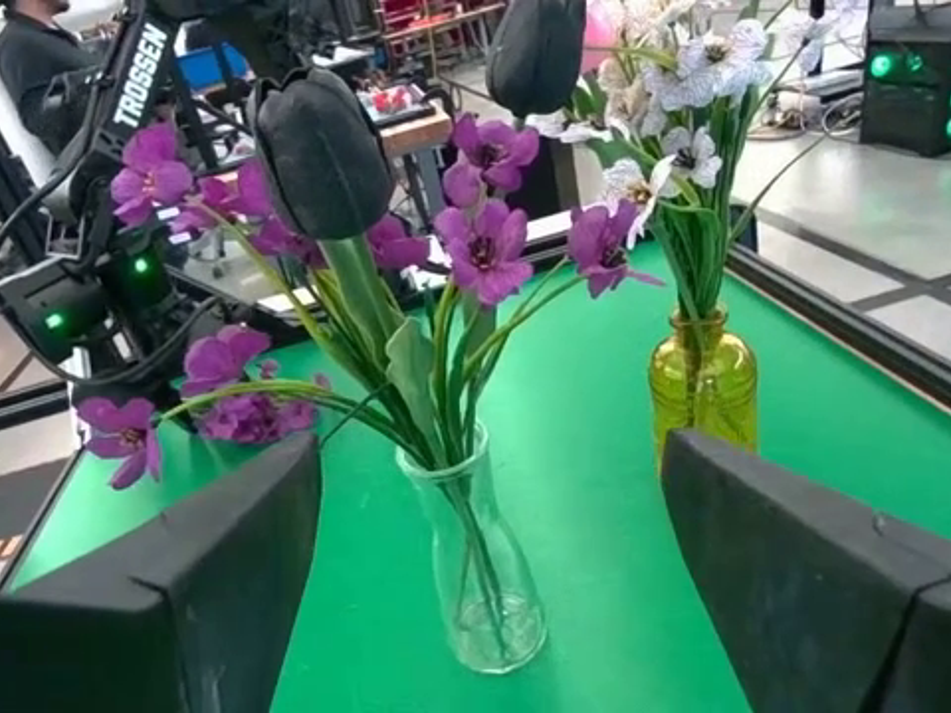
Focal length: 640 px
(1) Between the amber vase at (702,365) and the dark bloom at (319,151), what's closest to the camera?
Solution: dark bloom
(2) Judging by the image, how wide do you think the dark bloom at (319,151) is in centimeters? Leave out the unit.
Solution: 3.0
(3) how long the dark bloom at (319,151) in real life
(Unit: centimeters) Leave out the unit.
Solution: 4.3
